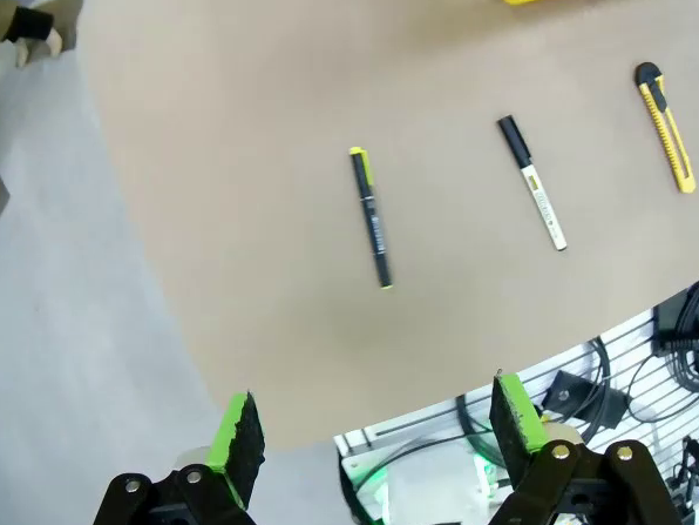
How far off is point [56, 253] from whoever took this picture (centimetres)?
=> 139.3 cm
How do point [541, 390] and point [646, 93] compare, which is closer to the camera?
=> point [646, 93]
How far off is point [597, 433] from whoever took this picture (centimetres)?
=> 54.8 cm
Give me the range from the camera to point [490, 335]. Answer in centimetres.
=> 39.9 cm
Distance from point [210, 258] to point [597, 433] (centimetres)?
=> 61.0 cm
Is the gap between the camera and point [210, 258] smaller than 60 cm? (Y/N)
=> Y
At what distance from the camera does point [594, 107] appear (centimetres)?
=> 35.3 cm
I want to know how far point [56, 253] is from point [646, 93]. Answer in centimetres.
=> 180.4 cm
